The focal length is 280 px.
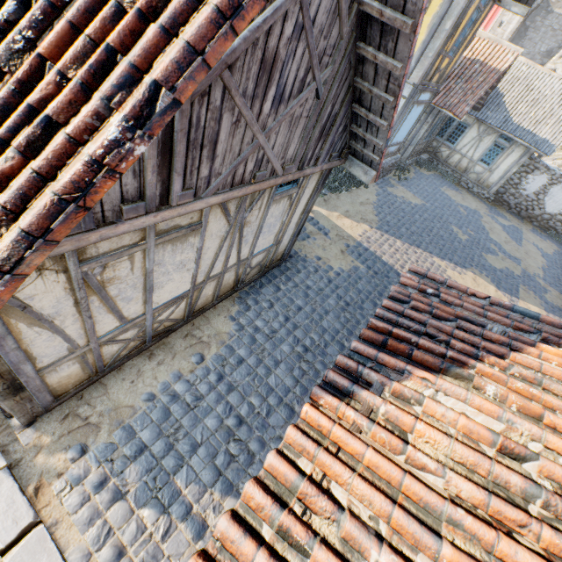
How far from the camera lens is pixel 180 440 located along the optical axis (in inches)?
163

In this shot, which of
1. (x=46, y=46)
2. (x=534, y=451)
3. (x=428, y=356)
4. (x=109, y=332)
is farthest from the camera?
(x=109, y=332)

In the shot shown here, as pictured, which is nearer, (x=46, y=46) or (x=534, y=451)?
(x=46, y=46)

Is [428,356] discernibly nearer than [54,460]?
Yes

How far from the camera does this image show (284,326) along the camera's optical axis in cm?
615

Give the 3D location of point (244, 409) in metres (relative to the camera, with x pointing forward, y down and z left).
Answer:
(4.74, 2.17, 0.61)

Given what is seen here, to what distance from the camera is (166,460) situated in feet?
12.9

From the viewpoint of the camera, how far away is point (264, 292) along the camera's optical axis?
659 cm

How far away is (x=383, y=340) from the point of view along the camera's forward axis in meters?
2.42

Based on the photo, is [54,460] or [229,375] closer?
[54,460]

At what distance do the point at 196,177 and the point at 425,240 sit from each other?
10899mm

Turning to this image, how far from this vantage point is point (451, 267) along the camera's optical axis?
10.6 metres

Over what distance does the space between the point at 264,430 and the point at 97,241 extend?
3.85m

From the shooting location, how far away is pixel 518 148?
1634 cm

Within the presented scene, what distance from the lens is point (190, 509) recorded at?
12.1ft

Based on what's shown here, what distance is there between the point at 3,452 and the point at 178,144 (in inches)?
169

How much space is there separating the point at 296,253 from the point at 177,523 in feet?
20.0

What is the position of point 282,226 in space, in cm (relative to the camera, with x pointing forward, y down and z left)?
(580, -111, -3)

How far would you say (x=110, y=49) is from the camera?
1337 mm

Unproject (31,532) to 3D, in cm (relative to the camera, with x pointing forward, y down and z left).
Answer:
(309, 276, 274)

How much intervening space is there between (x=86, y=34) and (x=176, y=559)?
497 centimetres

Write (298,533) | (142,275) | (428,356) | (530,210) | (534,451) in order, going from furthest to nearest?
(530,210) → (142,275) → (428,356) → (534,451) → (298,533)

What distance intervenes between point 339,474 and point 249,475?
128 inches
